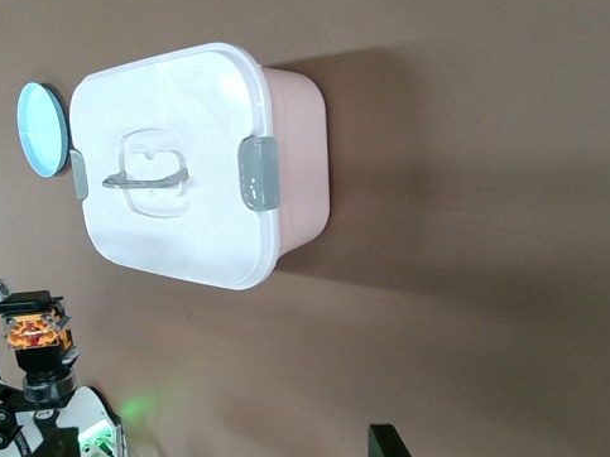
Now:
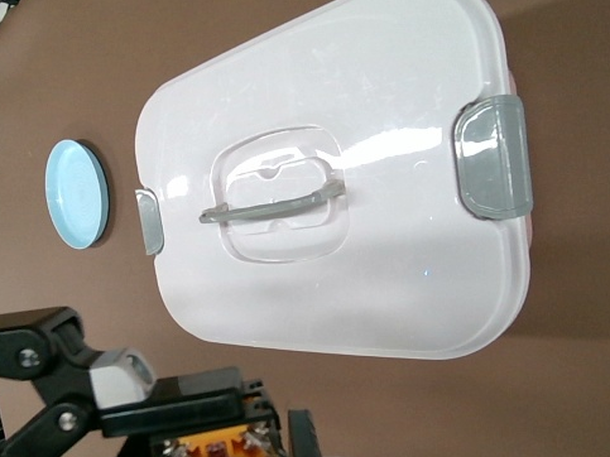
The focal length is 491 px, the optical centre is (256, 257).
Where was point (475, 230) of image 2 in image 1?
[247, 215]
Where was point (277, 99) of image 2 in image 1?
[153, 107]
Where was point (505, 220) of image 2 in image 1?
[262, 211]
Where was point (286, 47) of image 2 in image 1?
[157, 73]
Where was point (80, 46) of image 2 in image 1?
[45, 1]
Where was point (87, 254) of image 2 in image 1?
[51, 181]
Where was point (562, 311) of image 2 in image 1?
[347, 265]
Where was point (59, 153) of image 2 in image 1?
[29, 93]
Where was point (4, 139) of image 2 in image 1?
out of view
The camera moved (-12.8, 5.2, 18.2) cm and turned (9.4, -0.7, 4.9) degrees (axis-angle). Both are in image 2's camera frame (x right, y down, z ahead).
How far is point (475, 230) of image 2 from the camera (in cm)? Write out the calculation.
In image 1: (247, 215)
Lens distortion: small
With the camera's turn undone = (247, 215) rotated by (-9.4, 0.7, -4.9) degrees = (253, 296)
Shift in x = 253 − 475 = -222 px
Pixels from centre = 253 − 256 = -3 px
Depth = (focal length × move right − pixels from centre × move ahead) / shift = (491 × (-12.8) − (-3) × 18.2) / (-222) = (-6284.8 − (-54.6)) / (-222) = -6230.2 / (-222) = 28.1 cm
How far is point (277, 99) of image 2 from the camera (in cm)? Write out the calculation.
In image 1: (153, 107)
Lens distortion: small
With the camera's turn undone = (153, 107) rotated by (-9.4, 0.7, -4.9) degrees = (154, 200)
Shift in x = 154 − 277 = -123 px
Pixels from centre = 154 − 256 = -102 px
Depth = (focal length × move right − pixels from centre × move ahead) / shift = (491 × (-12.8) − (-102) × 18.2) / (-123) = (-6284.8 − (-1856.4)) / (-123) = -4428.4 / (-123) = 36.0 cm
